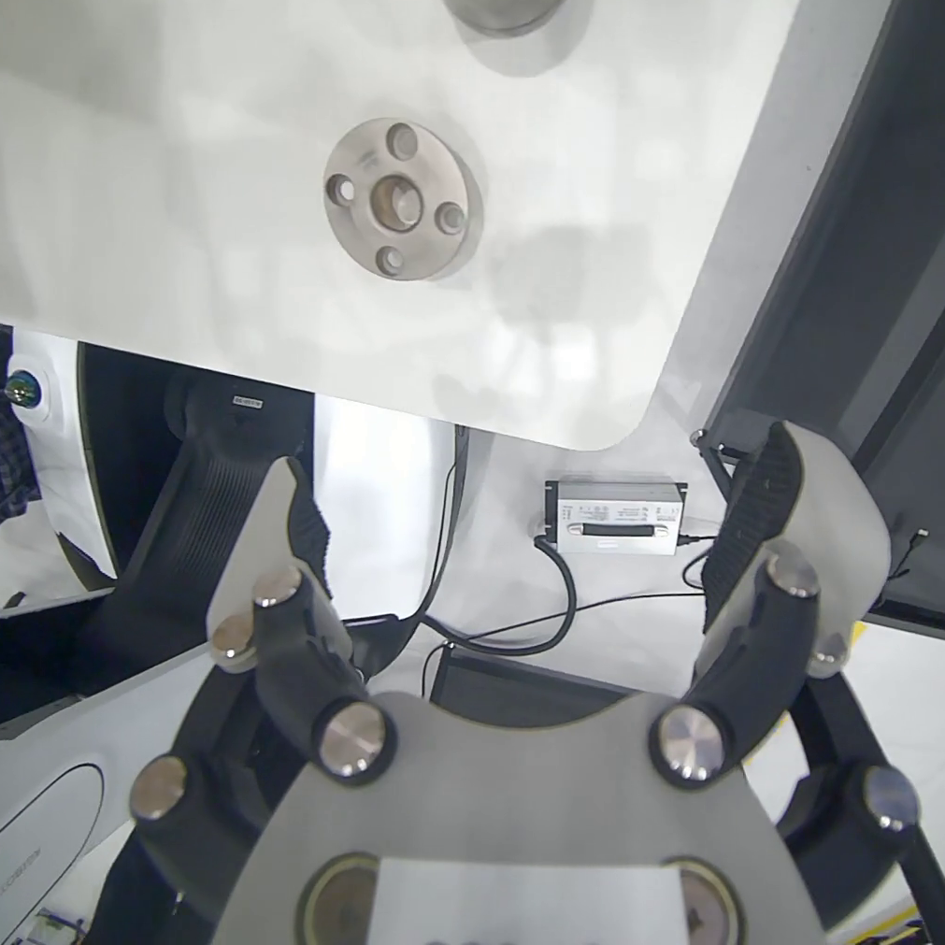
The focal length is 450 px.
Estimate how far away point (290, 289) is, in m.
0.207
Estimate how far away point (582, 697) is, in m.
1.147
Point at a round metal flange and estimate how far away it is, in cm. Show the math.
Location: (400, 199)
Opposite edges: (402, 120), (402, 279)
Size in pixels = 279 - 120 = 159 px
Physical size ~ 5.7 cm
Distance = focal length * physical size / size in pixels = 450 * 5.7 / 159 = 16.1 cm
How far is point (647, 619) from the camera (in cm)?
109.3
